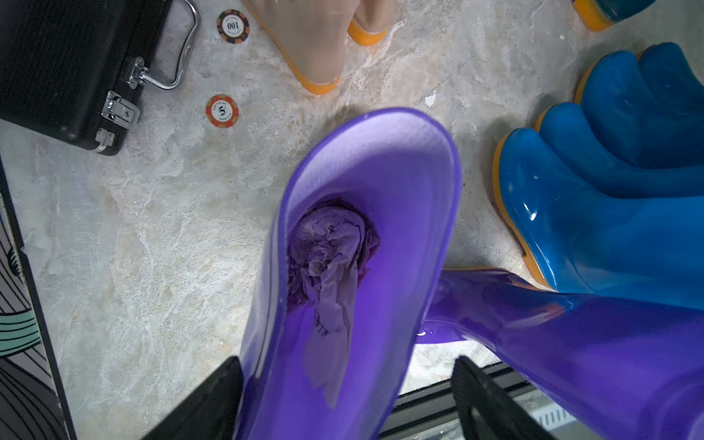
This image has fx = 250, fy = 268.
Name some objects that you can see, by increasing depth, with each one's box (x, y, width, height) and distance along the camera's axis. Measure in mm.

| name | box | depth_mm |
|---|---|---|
| blue rubber boot | [492, 129, 212, 180] | 321 |
| poker chip | [217, 10, 32, 34] | 328 |
| poker chip | [206, 95, 33, 33] | 329 |
| blue rubber boot | [536, 103, 168, 95] | 357 |

